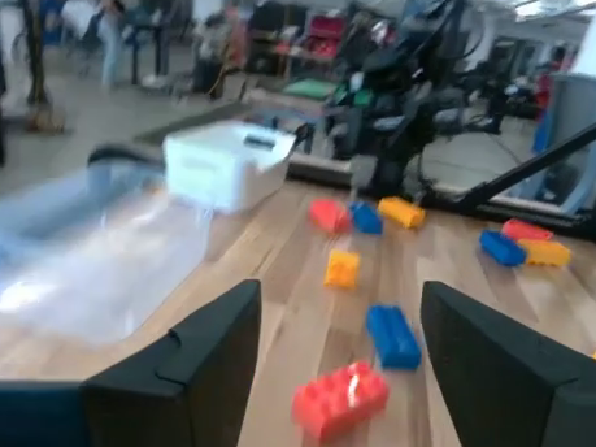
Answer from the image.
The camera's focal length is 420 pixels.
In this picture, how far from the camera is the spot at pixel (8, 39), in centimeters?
In this image, the depth of the spot at pixel (8, 39) is roughly 387.6 cm.

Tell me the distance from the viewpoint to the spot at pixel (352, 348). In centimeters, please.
The spot at pixel (352, 348) sits 35.4 cm from the camera.

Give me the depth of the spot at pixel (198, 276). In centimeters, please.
The z-distance from the camera to the spot at pixel (198, 276) is 42.6 cm.

